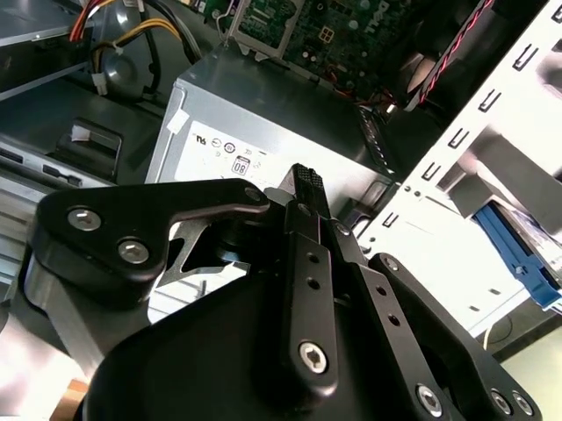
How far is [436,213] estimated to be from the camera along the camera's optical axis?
0.414 metres

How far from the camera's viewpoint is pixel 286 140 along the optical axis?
0.203 meters

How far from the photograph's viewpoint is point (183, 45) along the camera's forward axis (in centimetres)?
28.7

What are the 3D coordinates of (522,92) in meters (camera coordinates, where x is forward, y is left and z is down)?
(0.327, -0.231, -0.111)

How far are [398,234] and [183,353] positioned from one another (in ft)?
1.337

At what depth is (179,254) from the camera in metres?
0.096

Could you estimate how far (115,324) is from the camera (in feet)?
0.226

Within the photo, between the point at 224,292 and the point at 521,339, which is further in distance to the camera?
the point at 521,339

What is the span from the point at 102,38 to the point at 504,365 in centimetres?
227.3

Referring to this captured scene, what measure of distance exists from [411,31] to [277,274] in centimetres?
22.5

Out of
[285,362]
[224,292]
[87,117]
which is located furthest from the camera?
[87,117]

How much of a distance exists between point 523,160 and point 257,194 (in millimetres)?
299

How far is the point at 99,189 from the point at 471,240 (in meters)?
0.452

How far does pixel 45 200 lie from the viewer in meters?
0.073

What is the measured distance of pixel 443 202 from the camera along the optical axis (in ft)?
1.319

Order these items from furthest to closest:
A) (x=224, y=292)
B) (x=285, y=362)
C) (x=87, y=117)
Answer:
(x=87, y=117)
(x=224, y=292)
(x=285, y=362)

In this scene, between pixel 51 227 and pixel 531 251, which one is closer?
pixel 51 227

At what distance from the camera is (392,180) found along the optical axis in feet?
0.696

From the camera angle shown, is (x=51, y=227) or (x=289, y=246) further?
(x=289, y=246)

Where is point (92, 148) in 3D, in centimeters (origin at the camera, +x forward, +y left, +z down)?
(21.4, 11.6, -3.7)

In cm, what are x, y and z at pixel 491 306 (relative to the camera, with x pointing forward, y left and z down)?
(49.5, -30.4, 14.1)

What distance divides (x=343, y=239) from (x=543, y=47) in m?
0.132

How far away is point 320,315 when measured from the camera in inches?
2.93
